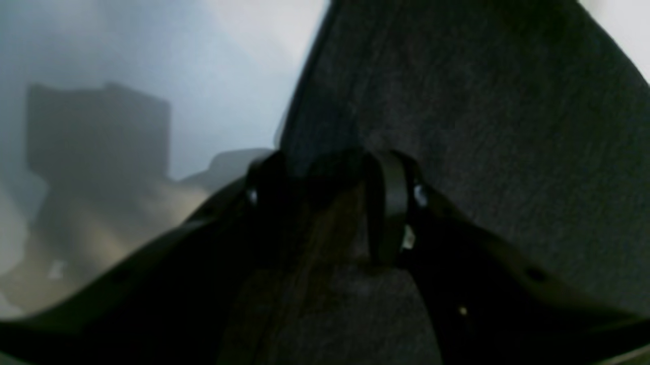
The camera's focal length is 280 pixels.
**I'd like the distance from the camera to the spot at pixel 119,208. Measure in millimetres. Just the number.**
105

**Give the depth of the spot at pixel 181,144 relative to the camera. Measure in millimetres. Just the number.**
104

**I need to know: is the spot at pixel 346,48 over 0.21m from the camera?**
no

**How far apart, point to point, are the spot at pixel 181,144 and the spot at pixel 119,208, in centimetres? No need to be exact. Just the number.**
3

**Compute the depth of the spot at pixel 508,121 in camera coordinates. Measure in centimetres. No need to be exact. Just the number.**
13

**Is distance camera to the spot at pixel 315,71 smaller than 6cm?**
no

